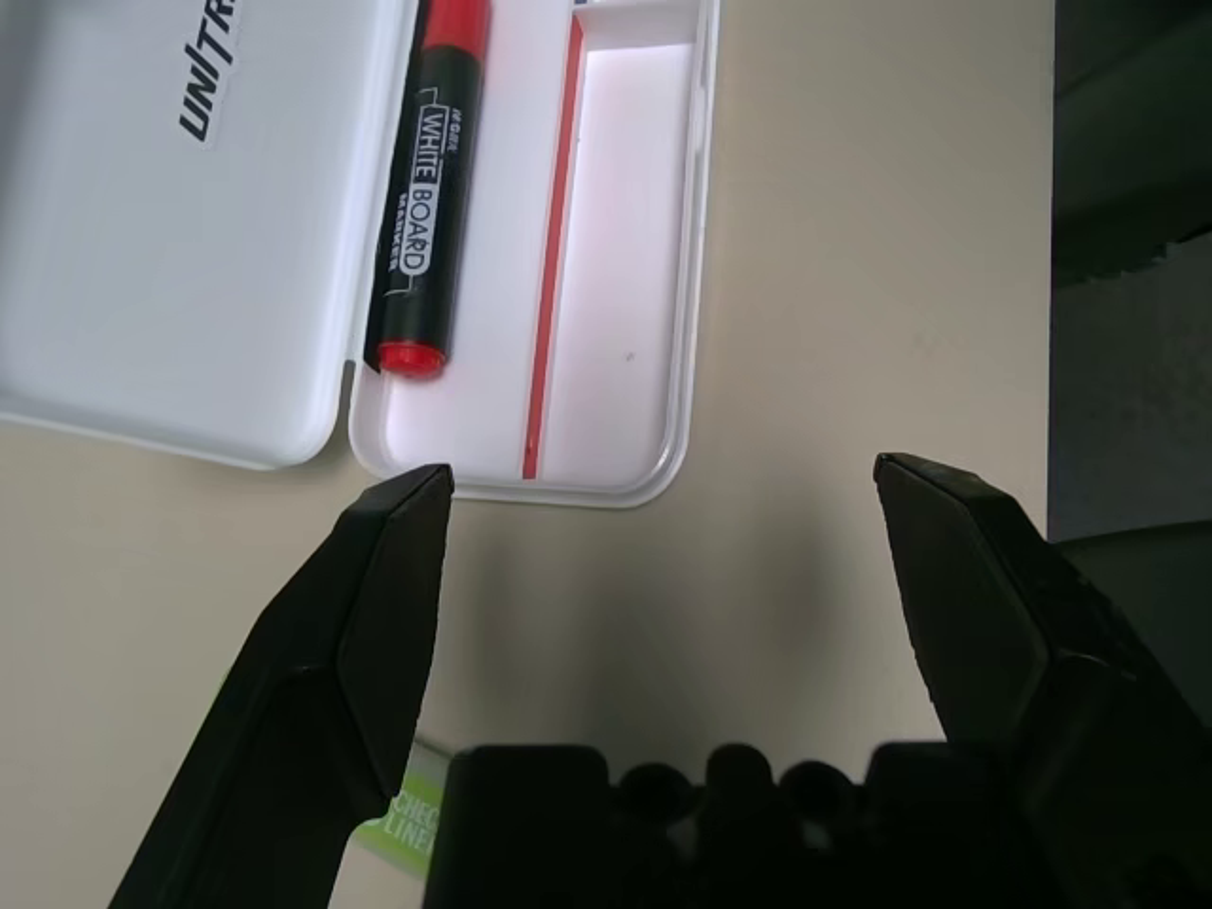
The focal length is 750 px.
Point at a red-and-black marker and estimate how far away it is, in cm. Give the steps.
Position in the image: (430, 175)
Endpoints: (393, 182), (466, 191)
Size in the image = √((466 − 393)² + (191 − 182)²) = 74 px
Physical size ≈ 1.9 cm
Depth = focal length × physical size / size in the image = 750 × 1.9 / 74 = 19.3 cm
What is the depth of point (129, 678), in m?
0.200
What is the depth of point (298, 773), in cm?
7.8
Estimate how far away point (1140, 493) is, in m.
0.937
